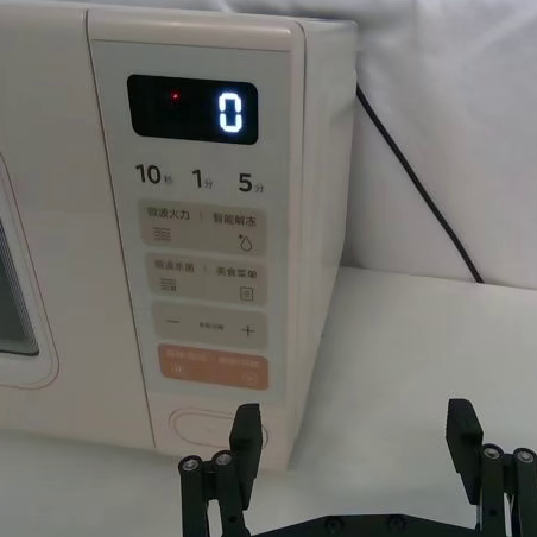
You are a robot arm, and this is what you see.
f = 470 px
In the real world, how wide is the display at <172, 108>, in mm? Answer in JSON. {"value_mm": 23}
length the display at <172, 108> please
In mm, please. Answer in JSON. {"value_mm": 52}
